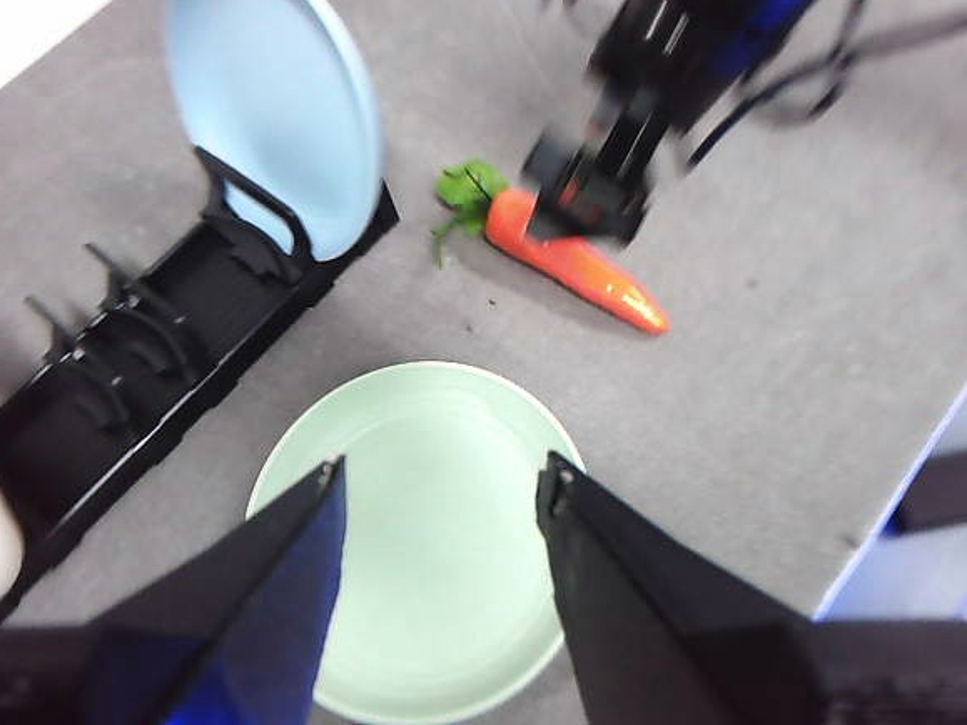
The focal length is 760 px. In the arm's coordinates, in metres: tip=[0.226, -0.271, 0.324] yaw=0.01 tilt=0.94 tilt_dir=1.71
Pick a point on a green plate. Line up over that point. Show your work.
Green plate: at (433, 608)
Going straight down, the gripper lands at: (556, 702)
Error right in the image ≈ -0.064 m
Error up in the image ≈ 0.047 m
Image right, in the arm's axes = (cos(yaw), sin(yaw)) = (cos(0.01), sin(0.01)) = (1.000, 0.010)
Image up, in the arm's axes = (-sin(yaw), cos(yaw)) = (-0.010, 1.000)
Move = error right × image right + error up × image up = -0.064 × (1.000, 0.010) + 0.047 × (-0.010, 1.000) = (-0.064, 0.046) m
Goal = tip + move = (0.226, -0.271) + (-0.064, 0.046) = (0.162, -0.225) m
Distance to move = √((-0.064)² + 0.046²) = 0.079 m
Already lined up (within 0.02 m)? 0.079 ≥ 0.02, so no
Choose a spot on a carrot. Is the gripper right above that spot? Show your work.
Carrot: at (583, 266)
Going straight down, the gripper lands at: (556, 702)
Error right in the image ≈ 0.040 m
Error up in the image ≈ 0.243 m
Image right, in the arm's axes = (cos(yaw), sin(yaw)) = (cos(0.01), sin(0.01)) = (1.000, 0.010)
Image up, in the arm's axes = (-sin(yaw), cos(yaw)) = (-0.010, 1.000)
Move = error right × image right + error up × image up = 0.040 × (1.000, 0.010) + 0.243 × (-0.010, 1.000) = (0.038, 0.243) m
Goal = tip + move = (0.226, -0.271) + (0.038, 0.243) = (0.264, -0.028) m
Distance to move = √(0.038² + 0.243²) = 0.246 m
Lined up (within 0.02 m)? 0.246 ≥ 0.02, so no
